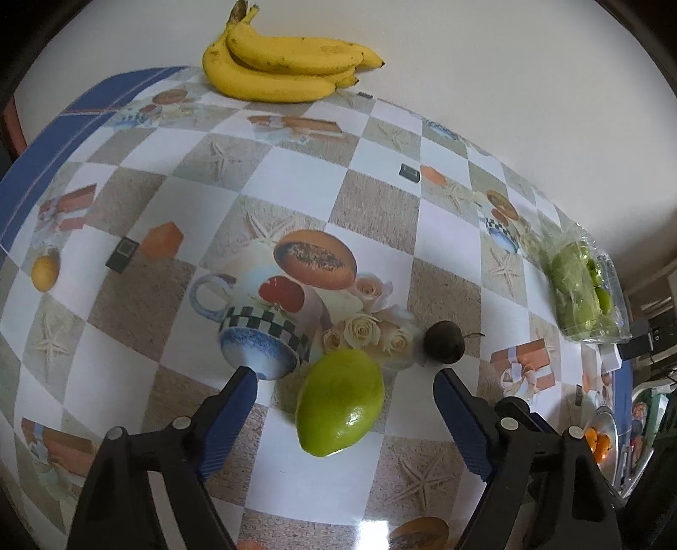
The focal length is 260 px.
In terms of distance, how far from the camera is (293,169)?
183 mm

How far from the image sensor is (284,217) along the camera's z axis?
0.17m

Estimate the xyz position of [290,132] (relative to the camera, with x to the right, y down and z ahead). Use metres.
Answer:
(-0.048, -0.152, 0.202)

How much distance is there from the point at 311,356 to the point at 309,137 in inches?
7.51

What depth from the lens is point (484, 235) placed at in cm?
21.8

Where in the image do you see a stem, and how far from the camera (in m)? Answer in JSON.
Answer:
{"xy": [474, 334], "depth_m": 0.174}

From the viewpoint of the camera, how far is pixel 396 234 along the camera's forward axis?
0.610ft

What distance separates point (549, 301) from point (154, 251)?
36.1 centimetres

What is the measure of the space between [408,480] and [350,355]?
93mm

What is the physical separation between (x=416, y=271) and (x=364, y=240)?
43mm

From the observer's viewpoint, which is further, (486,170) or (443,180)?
(486,170)

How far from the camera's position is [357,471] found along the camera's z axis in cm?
12.1

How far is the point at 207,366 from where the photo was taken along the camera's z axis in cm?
12.1

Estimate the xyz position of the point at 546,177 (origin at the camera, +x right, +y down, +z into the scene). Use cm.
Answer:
(34.2, -20.1, 30.1)

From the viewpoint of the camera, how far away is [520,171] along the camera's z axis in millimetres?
314

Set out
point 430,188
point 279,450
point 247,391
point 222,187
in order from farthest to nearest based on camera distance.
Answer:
point 430,188 → point 222,187 → point 279,450 → point 247,391

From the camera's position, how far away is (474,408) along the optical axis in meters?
0.08

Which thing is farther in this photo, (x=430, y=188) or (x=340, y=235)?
(x=430, y=188)
